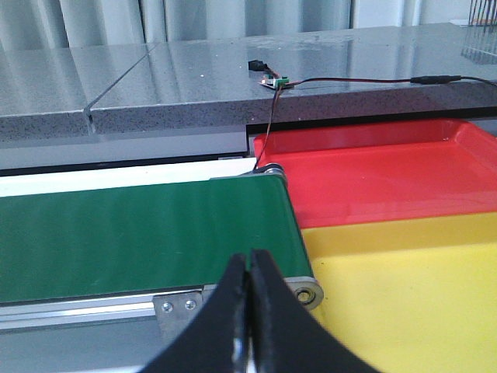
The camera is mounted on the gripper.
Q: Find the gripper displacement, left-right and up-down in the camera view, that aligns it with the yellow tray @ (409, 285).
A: 13.9 centimeters to the right, then 13.7 centimeters down
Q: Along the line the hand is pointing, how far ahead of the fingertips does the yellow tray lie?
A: around 18.7 centimeters
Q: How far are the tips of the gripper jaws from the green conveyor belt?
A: around 21.2 centimeters
